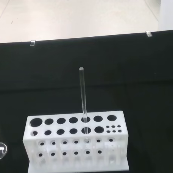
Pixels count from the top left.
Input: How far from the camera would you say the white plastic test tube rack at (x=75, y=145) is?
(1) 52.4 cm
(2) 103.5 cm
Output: 1
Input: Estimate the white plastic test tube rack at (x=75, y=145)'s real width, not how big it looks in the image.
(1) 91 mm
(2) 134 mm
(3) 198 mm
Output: 2
